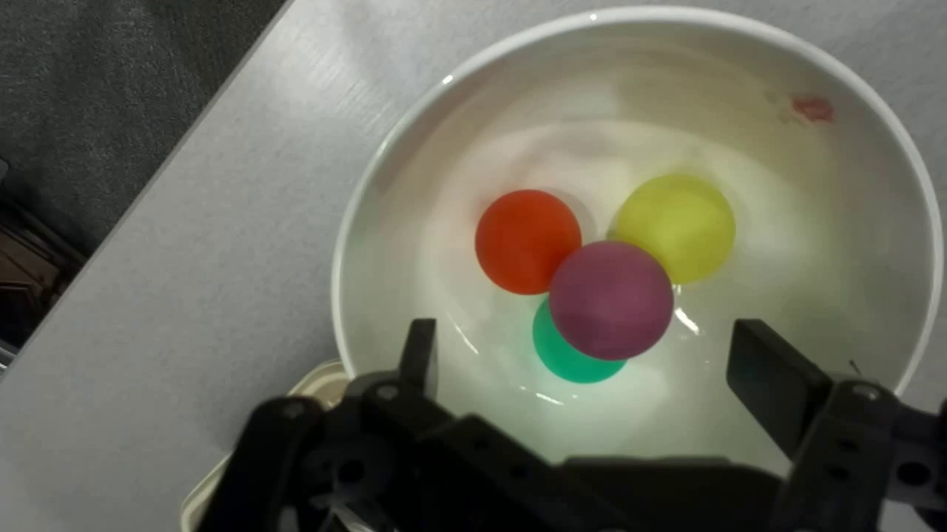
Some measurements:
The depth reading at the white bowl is 17.7 cm.
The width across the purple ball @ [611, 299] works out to 4.2 cm.
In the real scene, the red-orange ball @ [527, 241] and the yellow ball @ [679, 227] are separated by 5.4 cm, point to point.
